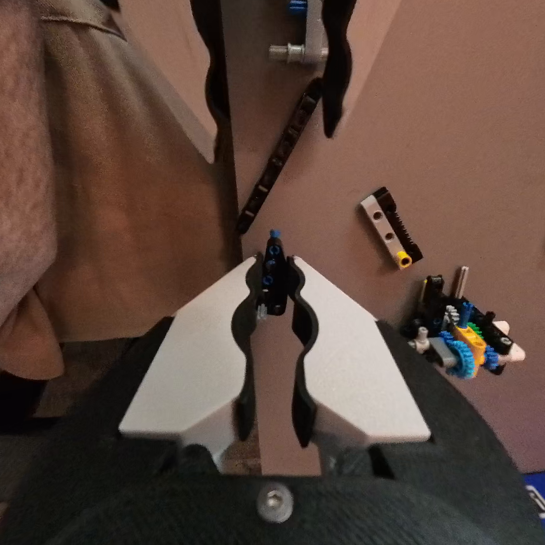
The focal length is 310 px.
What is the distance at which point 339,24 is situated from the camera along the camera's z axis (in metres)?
0.101

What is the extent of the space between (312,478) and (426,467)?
0.88 inches

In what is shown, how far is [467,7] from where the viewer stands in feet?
0.487

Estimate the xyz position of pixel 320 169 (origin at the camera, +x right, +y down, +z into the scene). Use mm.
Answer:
(27, -57, 178)

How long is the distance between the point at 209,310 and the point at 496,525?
80 millimetres

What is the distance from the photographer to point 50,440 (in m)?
0.062

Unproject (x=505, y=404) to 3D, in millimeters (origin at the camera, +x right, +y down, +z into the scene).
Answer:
(213, 122, 279)

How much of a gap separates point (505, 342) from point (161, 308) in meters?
0.233

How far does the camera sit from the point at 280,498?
50 mm

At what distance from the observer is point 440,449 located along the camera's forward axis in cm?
5.9

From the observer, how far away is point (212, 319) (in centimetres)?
9.3

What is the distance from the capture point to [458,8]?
149 millimetres

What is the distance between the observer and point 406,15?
0.489ft

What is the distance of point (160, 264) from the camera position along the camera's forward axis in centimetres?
22.5

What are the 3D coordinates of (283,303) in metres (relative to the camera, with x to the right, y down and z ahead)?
(0.006, 0.016, 0.156)
